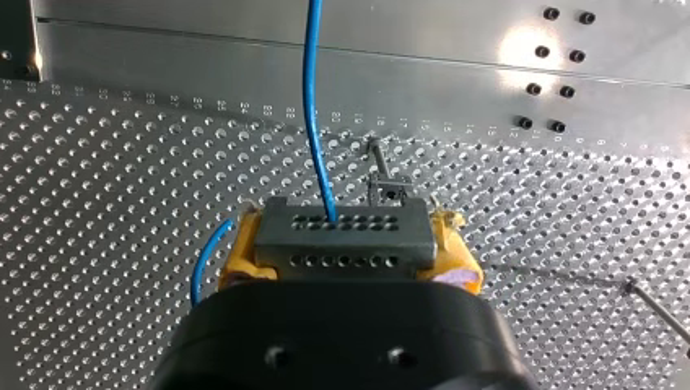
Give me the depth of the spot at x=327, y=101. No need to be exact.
Its depth is about 42 cm.

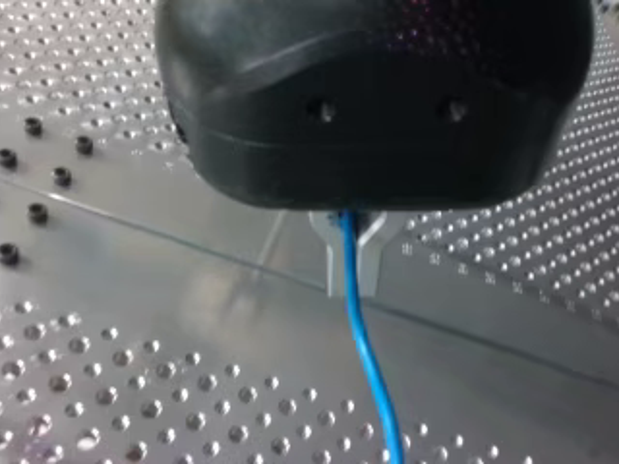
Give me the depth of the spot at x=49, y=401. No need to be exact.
Its depth is about 25 cm.

